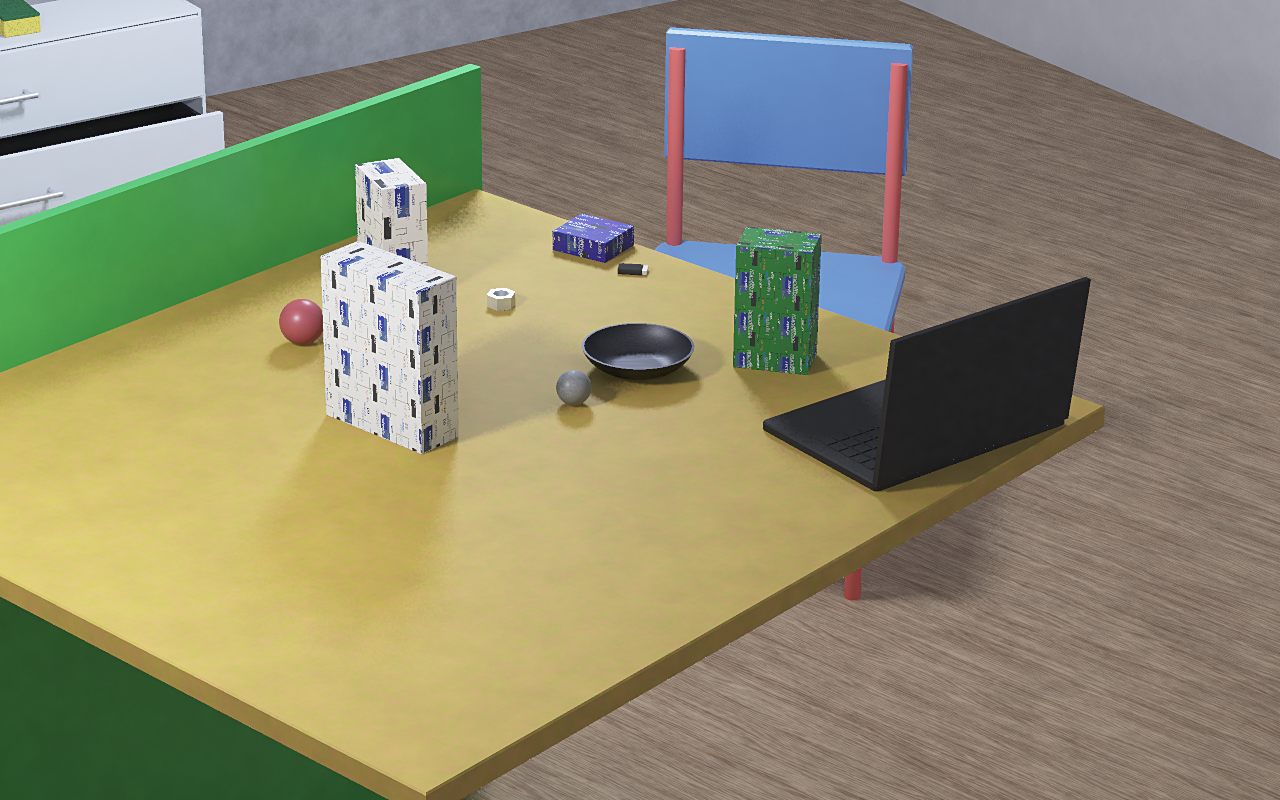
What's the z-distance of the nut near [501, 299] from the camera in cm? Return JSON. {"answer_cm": 389}
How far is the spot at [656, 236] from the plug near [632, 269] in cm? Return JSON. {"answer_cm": 262}
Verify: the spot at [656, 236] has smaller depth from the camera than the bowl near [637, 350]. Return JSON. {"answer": false}
